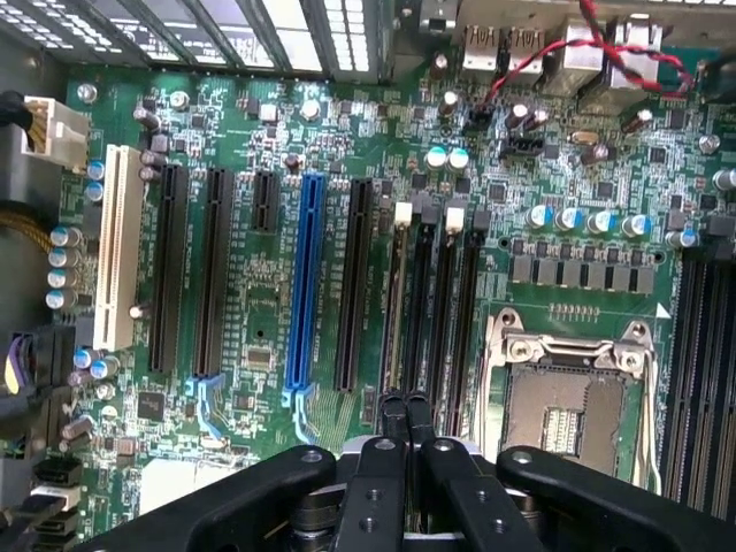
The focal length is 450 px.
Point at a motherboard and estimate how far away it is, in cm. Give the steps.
Position in the image: (300, 250)
Endpoints: (50, 302), (676, 302)
Span in the image = 676 - 50 = 626 px
Real span ≈ 27.2 cm
Distance from the camera = focal length * real span / span in the image = 450 * 27.2 / 626 = 19.6 cm
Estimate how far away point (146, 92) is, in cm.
19.9
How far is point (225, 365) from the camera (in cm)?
20.3
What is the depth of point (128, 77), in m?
0.199
